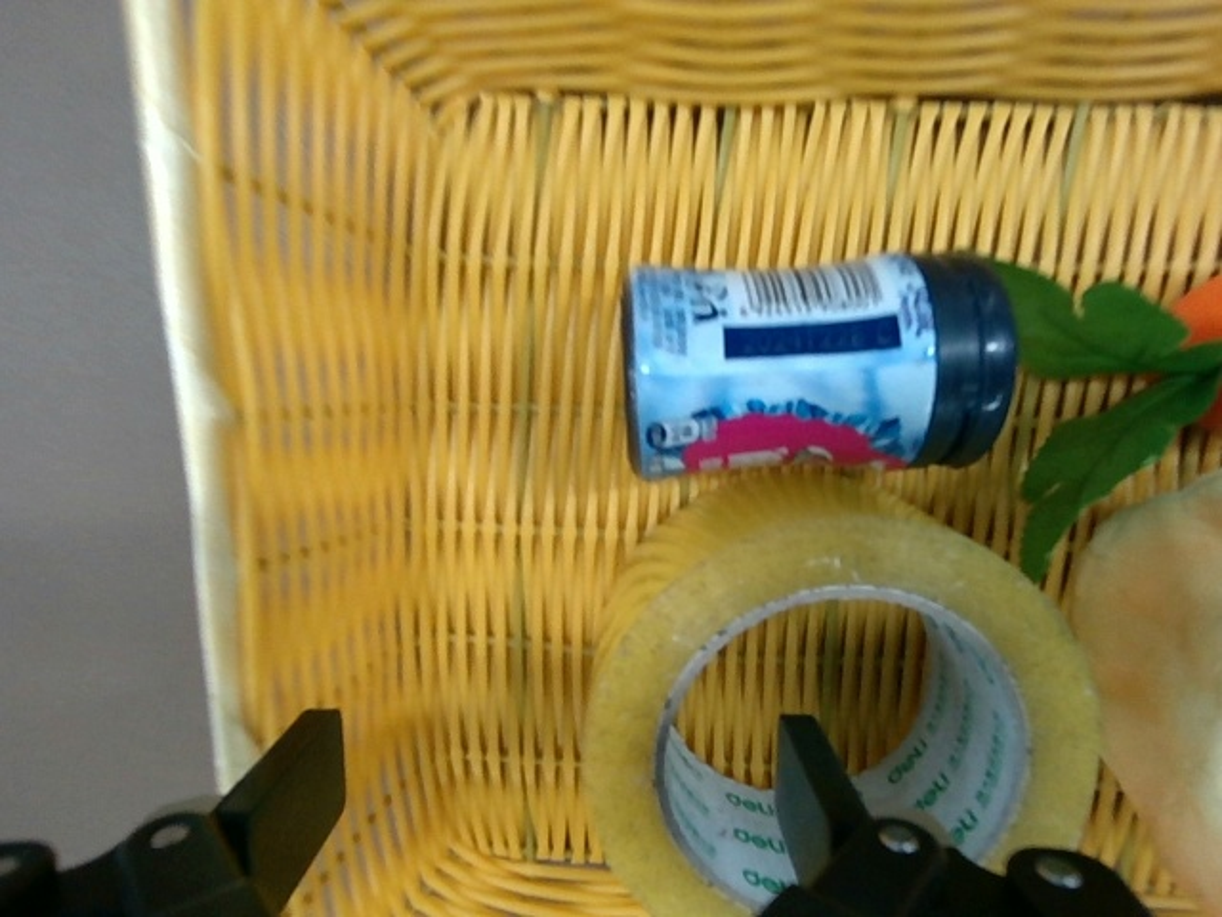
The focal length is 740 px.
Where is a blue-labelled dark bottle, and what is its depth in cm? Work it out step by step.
Position in the image: (823, 363)
Edge pixels: (627, 373), (1016, 356)
Span in the image = √((1016 − 627)² + (373 − 356)²) = 389 px
Real span ≈ 7.8 cm
Distance = focal length × real span ÷ span in the image = 740 × 7.8 ÷ 389 = 14.8 cm
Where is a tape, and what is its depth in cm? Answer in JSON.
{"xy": [842, 541], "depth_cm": 15.2}
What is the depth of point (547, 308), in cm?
19.4
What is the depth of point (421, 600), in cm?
20.8
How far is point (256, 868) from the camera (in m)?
0.114
